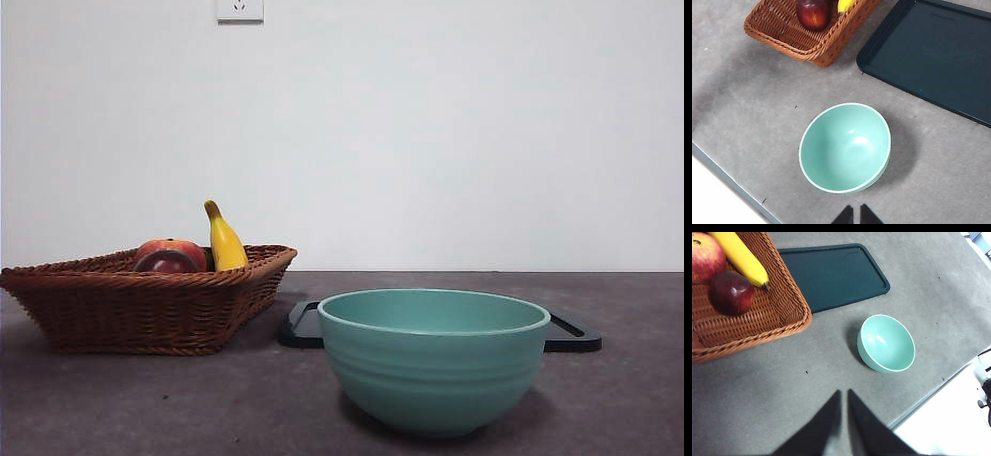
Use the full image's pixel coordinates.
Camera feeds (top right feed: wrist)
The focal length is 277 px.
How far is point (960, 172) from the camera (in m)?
0.339
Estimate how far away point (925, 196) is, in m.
0.341
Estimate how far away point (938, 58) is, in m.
0.408
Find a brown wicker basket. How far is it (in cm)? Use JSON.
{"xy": [786, 34], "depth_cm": 52.5}
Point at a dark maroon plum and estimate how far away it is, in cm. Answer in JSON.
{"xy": [813, 13], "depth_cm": 46.7}
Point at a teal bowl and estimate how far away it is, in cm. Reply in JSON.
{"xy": [845, 146], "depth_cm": 40.2}
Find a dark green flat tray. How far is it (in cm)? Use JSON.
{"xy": [955, 62], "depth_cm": 39.6}
